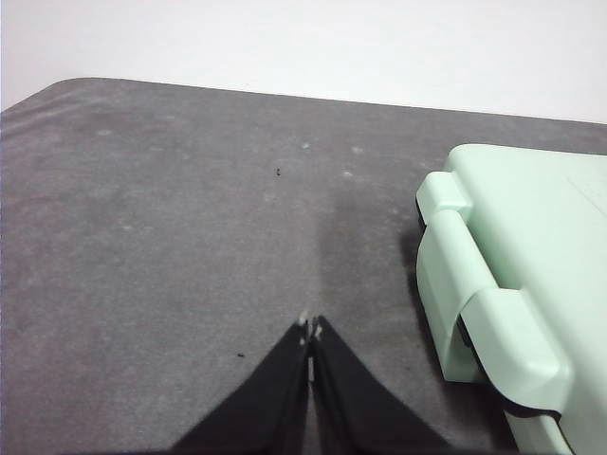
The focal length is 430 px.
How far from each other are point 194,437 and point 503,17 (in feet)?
2.362

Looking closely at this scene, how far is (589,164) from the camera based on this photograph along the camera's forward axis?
31.5 centimetres

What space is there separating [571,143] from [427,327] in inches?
18.68

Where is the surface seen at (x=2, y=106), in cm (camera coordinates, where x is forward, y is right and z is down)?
(66.3, -47.4, -18.7)

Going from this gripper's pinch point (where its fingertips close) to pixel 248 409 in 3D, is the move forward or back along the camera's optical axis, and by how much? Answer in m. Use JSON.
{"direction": "back", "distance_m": 0.047}

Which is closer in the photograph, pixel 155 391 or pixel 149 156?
pixel 155 391

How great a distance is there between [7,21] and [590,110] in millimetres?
914

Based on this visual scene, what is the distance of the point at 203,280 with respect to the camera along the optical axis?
0.308 meters

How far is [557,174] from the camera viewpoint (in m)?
0.295

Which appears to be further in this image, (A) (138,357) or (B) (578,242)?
(A) (138,357)

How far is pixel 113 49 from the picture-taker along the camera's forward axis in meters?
0.655

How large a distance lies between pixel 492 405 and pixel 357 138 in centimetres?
38.3

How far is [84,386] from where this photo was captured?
232mm

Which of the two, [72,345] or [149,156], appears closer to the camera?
[72,345]

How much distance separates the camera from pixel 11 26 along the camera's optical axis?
2.083 feet

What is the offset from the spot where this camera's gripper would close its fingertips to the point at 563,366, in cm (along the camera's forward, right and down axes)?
(4.4, 9.7, 2.4)

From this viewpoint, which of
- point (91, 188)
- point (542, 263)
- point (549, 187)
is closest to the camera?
point (542, 263)

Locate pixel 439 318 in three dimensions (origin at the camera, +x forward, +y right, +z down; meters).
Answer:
(0.250, 0.075, 0.053)

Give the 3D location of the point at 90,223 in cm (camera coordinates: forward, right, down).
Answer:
(35.4, -18.0, -0.4)

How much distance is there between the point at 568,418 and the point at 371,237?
221mm

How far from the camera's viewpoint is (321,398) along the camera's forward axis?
10.0 cm

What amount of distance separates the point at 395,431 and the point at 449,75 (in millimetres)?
694

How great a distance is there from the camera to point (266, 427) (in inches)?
2.82

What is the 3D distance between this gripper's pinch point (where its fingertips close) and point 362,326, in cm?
16.9

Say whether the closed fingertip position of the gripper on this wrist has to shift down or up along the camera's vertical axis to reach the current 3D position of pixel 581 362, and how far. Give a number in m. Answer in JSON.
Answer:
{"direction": "down", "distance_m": 0.022}

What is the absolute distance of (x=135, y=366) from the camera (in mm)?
245

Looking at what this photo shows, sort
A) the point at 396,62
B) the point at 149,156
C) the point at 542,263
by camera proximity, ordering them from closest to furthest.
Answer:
the point at 542,263 < the point at 149,156 < the point at 396,62
